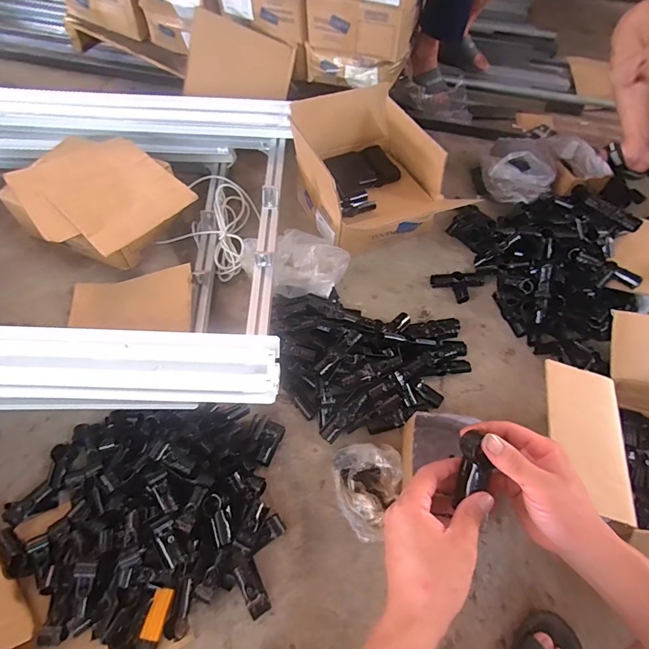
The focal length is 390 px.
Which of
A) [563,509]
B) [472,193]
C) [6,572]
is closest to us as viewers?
[563,509]

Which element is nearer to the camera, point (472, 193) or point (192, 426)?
point (192, 426)

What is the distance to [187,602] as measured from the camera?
642 mm

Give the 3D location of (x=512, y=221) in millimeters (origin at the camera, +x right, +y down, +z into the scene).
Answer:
(514, -282, 1078)

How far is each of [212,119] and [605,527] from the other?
1.224 meters

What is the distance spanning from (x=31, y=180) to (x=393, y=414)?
3.399 ft

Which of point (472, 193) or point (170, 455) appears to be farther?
point (472, 193)

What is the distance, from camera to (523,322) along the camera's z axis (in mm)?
956

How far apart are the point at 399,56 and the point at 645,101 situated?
2.696ft

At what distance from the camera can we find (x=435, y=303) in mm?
999

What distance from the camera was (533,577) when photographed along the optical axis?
707 mm

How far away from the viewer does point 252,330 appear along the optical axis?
29.65 inches

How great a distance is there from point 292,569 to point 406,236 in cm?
85.0

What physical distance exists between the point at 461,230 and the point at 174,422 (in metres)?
0.875

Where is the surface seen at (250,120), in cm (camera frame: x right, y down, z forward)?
(-20.6, -57.0, 110.0)

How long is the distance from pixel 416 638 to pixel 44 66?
7.276 feet

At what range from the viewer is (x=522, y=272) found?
3.226 feet

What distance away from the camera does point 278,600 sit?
665 millimetres

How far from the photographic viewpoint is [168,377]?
2.149 ft

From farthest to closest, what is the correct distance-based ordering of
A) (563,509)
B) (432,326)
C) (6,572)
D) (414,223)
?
(414,223), (432,326), (6,572), (563,509)

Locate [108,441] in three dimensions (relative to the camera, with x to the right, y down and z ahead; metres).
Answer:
(-0.409, 0.221, 0.746)

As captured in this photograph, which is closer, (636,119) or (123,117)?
(123,117)

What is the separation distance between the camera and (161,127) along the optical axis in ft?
3.716
